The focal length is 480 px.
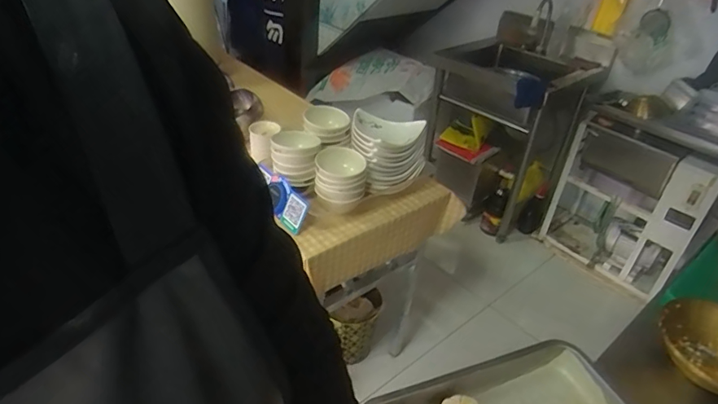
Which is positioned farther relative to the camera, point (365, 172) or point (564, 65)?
point (564, 65)

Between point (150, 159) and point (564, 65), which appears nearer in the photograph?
point (150, 159)

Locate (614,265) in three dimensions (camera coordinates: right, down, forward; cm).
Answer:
(113.6, 28.1, 215.0)

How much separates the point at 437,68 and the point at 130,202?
7.002ft

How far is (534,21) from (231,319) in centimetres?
252.9

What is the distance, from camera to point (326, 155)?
3.948ft

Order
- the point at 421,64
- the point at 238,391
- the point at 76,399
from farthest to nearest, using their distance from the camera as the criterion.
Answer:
1. the point at 421,64
2. the point at 238,391
3. the point at 76,399

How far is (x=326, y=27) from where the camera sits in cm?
248.9

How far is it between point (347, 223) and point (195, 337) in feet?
3.222

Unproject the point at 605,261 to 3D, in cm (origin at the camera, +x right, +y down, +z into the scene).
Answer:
(110.8, 26.6, 217.3)

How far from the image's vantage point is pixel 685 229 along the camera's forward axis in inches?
74.18

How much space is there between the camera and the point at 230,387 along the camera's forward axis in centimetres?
22.9

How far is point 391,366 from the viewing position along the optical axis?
5.768 ft

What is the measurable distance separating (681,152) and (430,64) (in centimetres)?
110.6

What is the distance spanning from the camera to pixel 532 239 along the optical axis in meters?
2.346

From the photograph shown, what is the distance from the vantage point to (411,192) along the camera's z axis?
1.313 metres

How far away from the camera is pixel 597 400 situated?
0.745 metres

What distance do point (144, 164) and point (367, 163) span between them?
102.3cm

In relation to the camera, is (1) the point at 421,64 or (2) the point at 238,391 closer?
(2) the point at 238,391

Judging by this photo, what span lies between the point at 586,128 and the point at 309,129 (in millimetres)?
1439

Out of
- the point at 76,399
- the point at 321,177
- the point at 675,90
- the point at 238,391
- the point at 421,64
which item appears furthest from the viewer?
the point at 421,64

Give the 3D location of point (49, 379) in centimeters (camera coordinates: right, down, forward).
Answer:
(-11.3, 6.5, 17.6)

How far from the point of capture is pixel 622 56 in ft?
7.667
